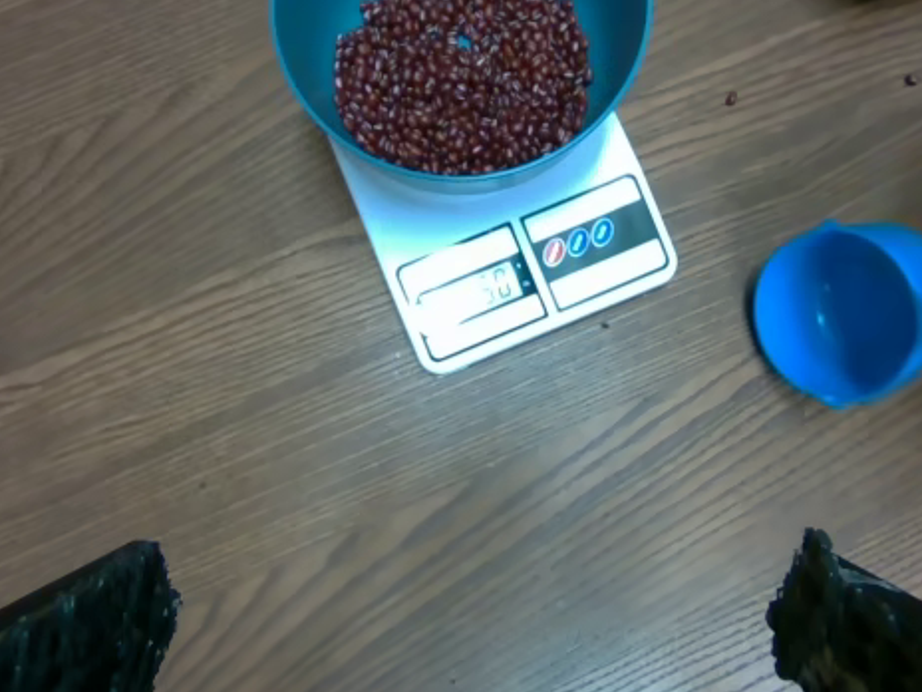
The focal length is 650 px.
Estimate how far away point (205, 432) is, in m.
0.359
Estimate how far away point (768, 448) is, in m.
0.359
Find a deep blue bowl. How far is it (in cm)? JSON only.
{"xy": [613, 28], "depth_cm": 32.0}
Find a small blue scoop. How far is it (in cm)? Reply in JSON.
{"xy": [865, 317], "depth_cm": 32.3}
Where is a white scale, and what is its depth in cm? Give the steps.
Pixel: (507, 261)
Opposite edges: (381, 263), (636, 158)
Size in the image = √((636 - 381)² + (263 - 158)²) = 276 px
Real size ≈ 15.2 cm
Depth = focal length × real size / size in the image = 650 × 15.2 / 276 = 35.8 cm
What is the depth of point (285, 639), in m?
0.346
